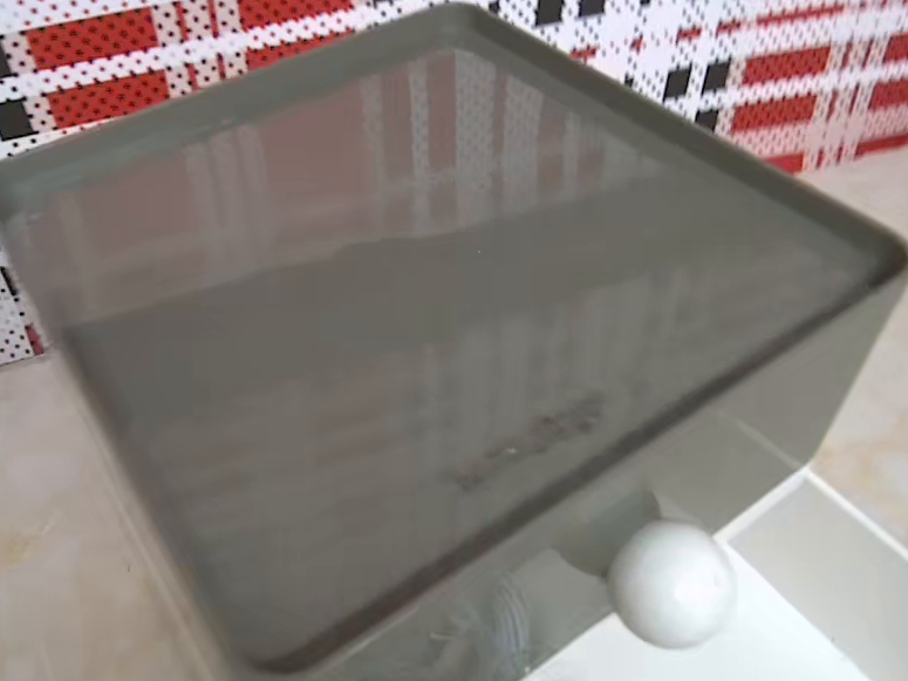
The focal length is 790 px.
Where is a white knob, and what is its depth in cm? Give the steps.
Pixel: (667, 574)
Endpoints: (629, 628), (715, 543)
Size in the image = √((715 − 629)² + (628 − 543)²) = 121 px
True size ≈ 2.7 cm
Depth = focal length × true size / size in the image = 790 × 2.7 / 121 = 17.6 cm
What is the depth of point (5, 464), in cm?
45.6
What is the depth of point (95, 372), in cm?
19.9
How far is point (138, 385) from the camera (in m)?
0.20
